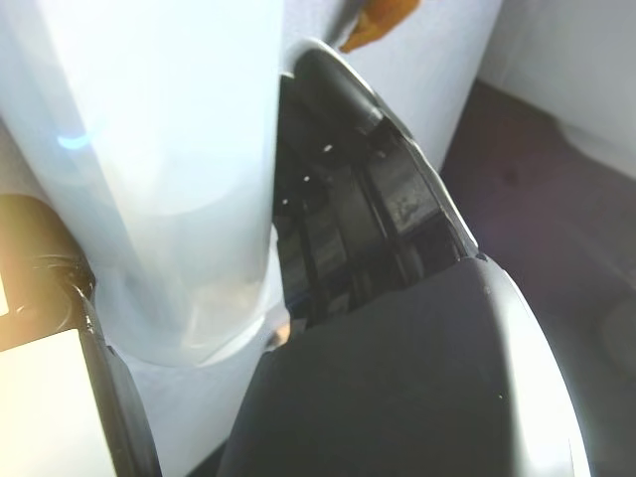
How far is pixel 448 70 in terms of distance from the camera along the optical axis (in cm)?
31.3

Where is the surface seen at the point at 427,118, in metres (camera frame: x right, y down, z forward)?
(0.099, -0.140, 0.350)

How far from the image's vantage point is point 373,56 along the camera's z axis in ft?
0.69

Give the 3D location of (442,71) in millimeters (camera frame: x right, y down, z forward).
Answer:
(100, -167, 304)

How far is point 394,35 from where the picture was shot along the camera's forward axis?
211 millimetres

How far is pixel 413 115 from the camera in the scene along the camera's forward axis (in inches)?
12.55

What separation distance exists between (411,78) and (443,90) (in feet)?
0.29

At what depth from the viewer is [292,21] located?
0.492 ft

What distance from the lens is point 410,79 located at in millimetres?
269

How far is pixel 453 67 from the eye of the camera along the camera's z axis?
1.038ft

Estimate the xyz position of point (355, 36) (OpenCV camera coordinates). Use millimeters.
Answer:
(10, -114, 174)

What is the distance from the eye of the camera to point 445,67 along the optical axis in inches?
11.92

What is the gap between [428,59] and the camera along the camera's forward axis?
0.27 meters
